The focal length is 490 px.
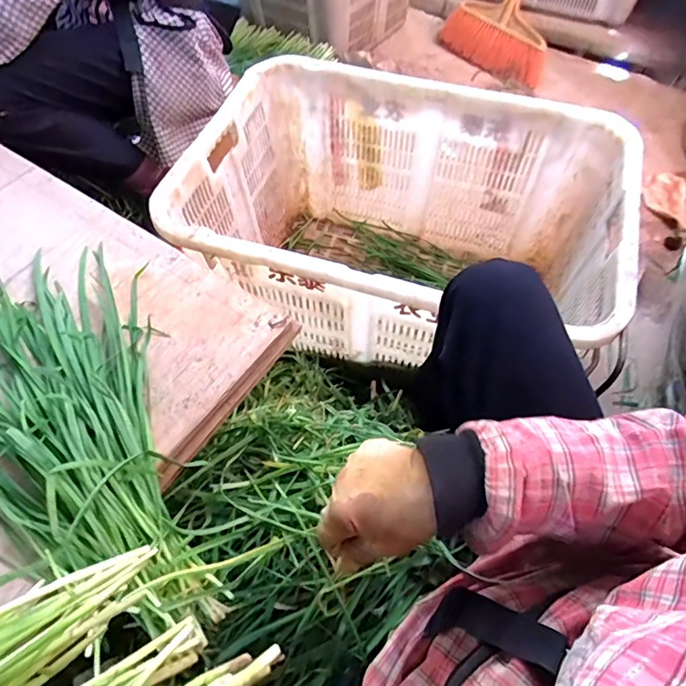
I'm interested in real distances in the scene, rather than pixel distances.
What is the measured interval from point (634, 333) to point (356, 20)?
3.679 ft

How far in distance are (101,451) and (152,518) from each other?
0.259ft

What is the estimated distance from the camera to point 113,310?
0.544 meters

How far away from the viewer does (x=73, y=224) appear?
634 mm

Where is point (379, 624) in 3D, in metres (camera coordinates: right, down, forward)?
(0.039, 0.299, 0.521)

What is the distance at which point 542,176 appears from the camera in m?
0.917

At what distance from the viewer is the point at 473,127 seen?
33.97 inches

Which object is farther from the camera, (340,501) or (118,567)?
(340,501)

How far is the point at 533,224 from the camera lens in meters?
1.008

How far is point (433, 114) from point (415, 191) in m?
0.177

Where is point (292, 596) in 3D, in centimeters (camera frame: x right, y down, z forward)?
(-5.4, 27.4, 52.9)

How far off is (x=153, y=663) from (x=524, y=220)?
97.0cm

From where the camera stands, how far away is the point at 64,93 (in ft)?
2.697

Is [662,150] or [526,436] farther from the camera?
[662,150]

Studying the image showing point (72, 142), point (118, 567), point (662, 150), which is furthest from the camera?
point (662, 150)

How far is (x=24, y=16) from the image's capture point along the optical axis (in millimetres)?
701

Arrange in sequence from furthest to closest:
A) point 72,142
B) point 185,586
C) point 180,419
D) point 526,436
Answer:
point 72,142 > point 180,419 > point 185,586 > point 526,436

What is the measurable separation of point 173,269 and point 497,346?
1.269ft

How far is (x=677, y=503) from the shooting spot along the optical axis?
322mm

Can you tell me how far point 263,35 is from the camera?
141.8cm

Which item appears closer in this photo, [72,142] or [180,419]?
[180,419]

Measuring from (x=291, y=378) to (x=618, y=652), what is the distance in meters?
0.638

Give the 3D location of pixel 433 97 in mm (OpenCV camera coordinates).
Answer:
(156, -421, 839)
